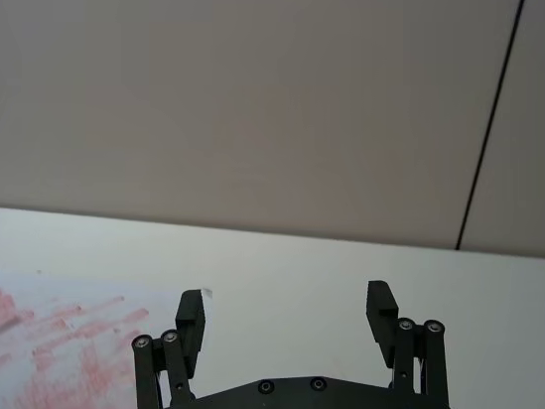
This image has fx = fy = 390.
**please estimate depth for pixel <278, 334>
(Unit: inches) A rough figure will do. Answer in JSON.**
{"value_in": 14}

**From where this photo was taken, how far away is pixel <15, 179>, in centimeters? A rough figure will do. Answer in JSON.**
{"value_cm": 53}

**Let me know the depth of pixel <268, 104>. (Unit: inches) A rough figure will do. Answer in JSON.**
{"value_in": 16}

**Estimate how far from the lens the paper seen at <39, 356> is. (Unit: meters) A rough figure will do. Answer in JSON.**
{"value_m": 0.33}

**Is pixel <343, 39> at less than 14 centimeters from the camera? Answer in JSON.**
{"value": false}

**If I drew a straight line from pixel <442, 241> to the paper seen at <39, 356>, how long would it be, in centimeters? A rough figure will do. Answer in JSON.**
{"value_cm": 42}

